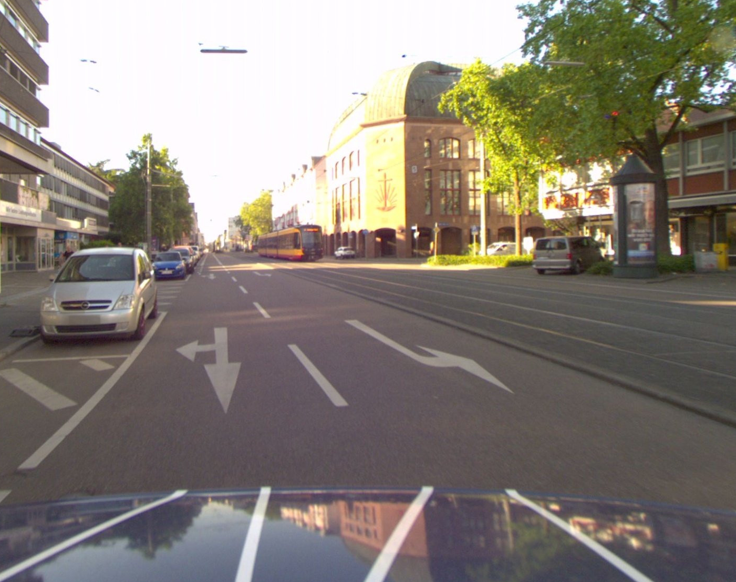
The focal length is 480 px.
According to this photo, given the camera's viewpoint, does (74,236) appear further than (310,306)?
Yes

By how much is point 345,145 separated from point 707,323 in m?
60.2

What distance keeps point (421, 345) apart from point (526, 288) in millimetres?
11988

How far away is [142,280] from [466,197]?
54.6 meters

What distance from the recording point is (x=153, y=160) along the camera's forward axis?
49.5 meters

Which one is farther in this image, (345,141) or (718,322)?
(345,141)

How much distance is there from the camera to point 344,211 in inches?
2712

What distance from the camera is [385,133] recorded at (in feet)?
186

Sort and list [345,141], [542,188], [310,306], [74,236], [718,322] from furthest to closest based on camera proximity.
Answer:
[345,141]
[542,188]
[74,236]
[310,306]
[718,322]

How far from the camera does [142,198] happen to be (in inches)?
1900

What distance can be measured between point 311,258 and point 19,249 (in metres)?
23.1

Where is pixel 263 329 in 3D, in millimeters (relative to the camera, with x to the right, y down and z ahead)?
(-2127, 775, 9349)

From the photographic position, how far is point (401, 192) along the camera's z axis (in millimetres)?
56529

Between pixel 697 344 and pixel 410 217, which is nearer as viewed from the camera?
pixel 697 344

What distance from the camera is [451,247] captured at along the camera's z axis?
6269 cm

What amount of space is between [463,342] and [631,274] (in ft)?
56.9

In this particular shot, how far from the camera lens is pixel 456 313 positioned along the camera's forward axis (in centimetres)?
1149

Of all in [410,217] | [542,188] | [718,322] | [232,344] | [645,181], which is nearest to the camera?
[232,344]

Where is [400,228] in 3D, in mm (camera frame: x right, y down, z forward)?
(3205, -7329, 56939)

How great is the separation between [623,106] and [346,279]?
15011 mm

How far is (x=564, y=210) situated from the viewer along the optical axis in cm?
3957

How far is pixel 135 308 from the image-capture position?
7.61 metres

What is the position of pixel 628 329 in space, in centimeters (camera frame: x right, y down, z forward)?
(437, 62, 967)
